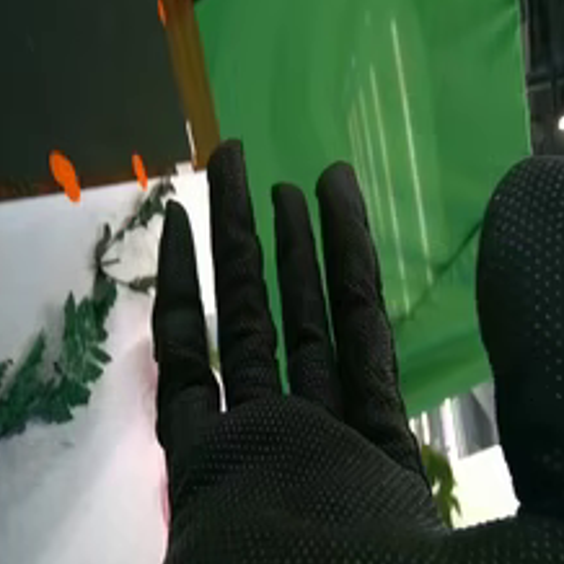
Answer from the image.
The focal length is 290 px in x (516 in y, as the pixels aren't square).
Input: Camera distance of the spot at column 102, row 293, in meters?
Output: 0.223 m
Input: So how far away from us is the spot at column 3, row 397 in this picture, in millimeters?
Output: 153 mm
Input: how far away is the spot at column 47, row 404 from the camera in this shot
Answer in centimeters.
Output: 17.3 cm
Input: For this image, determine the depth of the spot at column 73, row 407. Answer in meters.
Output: 0.190 m
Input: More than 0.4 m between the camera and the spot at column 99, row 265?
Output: no
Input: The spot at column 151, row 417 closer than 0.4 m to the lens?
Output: yes
